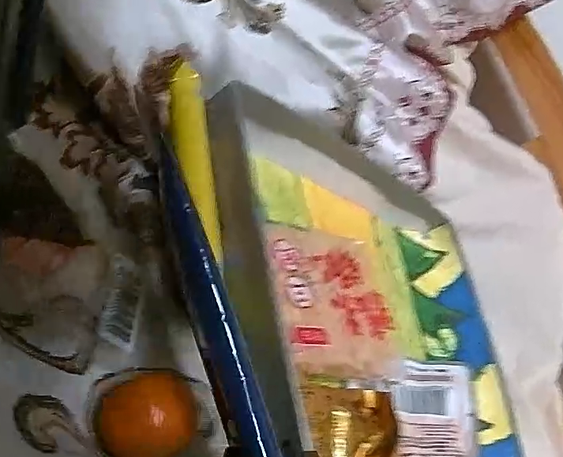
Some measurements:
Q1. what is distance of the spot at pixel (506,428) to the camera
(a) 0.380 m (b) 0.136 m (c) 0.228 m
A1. (a) 0.380 m

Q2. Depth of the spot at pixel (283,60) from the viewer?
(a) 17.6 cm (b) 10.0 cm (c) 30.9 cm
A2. (c) 30.9 cm

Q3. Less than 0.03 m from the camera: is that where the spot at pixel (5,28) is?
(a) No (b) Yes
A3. (a) No

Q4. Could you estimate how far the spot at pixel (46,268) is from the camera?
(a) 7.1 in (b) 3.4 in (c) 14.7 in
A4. (a) 7.1 in

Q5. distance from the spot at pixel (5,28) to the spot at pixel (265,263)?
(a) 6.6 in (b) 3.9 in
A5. (a) 6.6 in

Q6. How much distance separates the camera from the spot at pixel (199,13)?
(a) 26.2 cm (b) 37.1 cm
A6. (a) 26.2 cm

